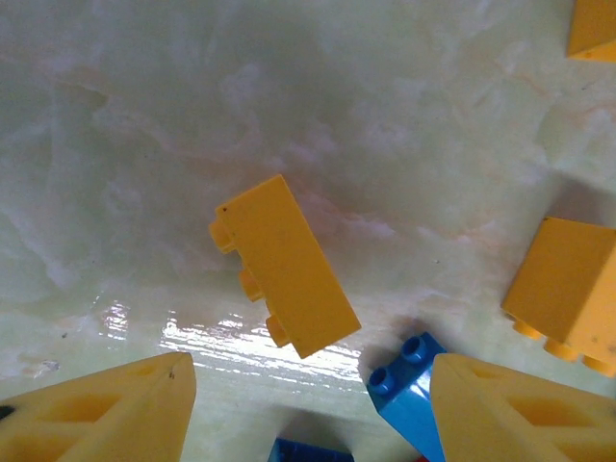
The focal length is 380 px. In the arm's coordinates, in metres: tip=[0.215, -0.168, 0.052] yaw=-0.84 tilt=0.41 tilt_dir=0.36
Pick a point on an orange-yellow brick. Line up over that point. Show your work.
Orange-yellow brick: pixel (289, 269)
Going straight down, the gripper lands at: (307, 334)
Gap right in the image ≈ -0.005 m
Gap up in the image ≈ 0.018 m
Image right, in the arm's axes = (cos(yaw), sin(yaw)) = (cos(-0.84), sin(-0.84)) = (0.667, -0.745)
Image up, in the arm's axes = (-sin(yaw), cos(yaw)) = (0.745, 0.667)
Move = gap right × image right + gap up × image up = -0.005 × (0.667, -0.745) + 0.018 × (0.745, 0.667) = (0.010, 0.016) m
Target = tip + move = (0.215, -0.168) + (0.010, 0.016) = (0.225, -0.152) m
Distance to move = √(0.010² + 0.016²) = 0.019 m
Lined up before the move (within 0.02 m)? 0.019 < 0.02, so yes
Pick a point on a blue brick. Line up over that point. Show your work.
Blue brick: pixel (404, 370)
Going straight down, the gripper lands at: (307, 334)
Gap right in the image ≈ 0.037 m
Gap up in the image ≈ -0.024 m
Image right, in the arm's axes = (cos(yaw), sin(yaw)) = (cos(-0.84), sin(-0.84)) = (0.667, -0.745)
Image up, in the arm's axes = (-sin(yaw), cos(yaw)) = (0.745, 0.667)
Move = gap right × image right + gap up × image up = 0.037 × (0.667, -0.745) + (-0.024) × (0.745, 0.667) = (0.007, -0.044) m
Target = tip + move = (0.215, -0.168) + (0.007, -0.044) = (0.222, -0.212) m
Distance to move = √(0.007² + (-0.044)²) = 0.045 m
Lined up before the move (within 0.02 m)? 0.045 ≥ 0.02, so no
